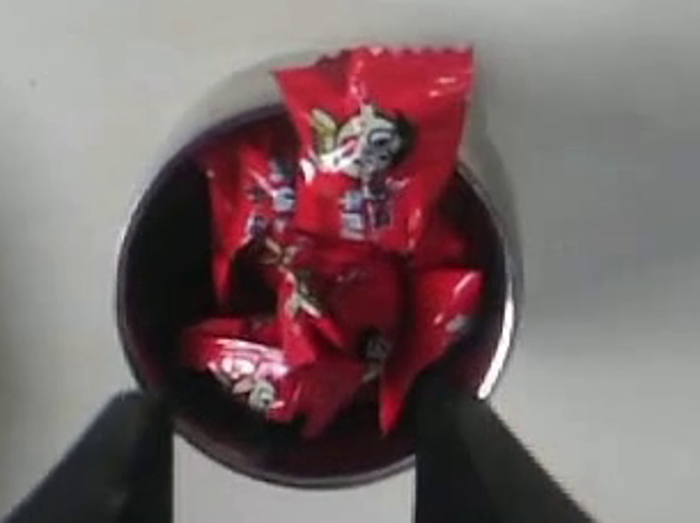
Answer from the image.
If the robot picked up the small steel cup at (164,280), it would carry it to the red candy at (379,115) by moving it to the right in the frame.
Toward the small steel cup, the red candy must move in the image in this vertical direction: down.
